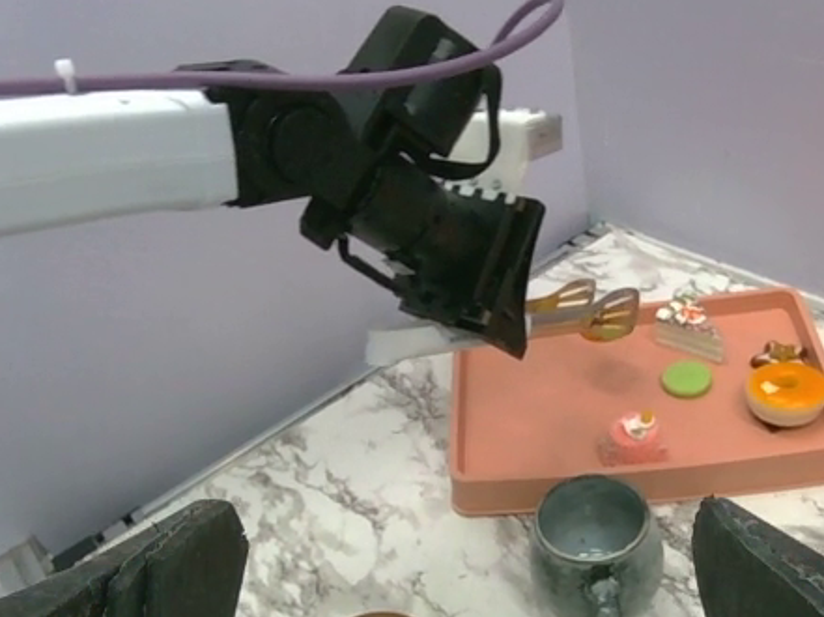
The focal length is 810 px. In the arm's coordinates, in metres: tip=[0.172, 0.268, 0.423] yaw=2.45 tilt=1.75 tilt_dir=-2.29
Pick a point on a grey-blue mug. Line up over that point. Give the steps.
Grey-blue mug: at (595, 530)
Going straight down, the gripper lands: below the picture
Gap right in the picture: about 0.026 m
Gap up in the picture: about 0.287 m
Picture right, in the arm's axes = (cos(yaw), sin(yaw)) = (cos(2.45), sin(2.45)) = (-0.770, 0.638)
Picture up, in the arm's axes = (-sin(yaw), cos(yaw)) = (-0.638, -0.770)
Move = gap right * picture right + gap up * picture up = 0.026 * (-0.770, 0.638) + 0.287 * (-0.638, -0.770) = (-0.203, -0.204) m
Target = tip + move = (0.172, 0.268) + (-0.203, -0.204) = (-0.031, 0.064) m
Distance to move = sqrt((-0.203)^2 + (-0.204)^2) = 0.288 m
Lined up before the move (within 0.02 m)? 0.288 >= 0.02, so no
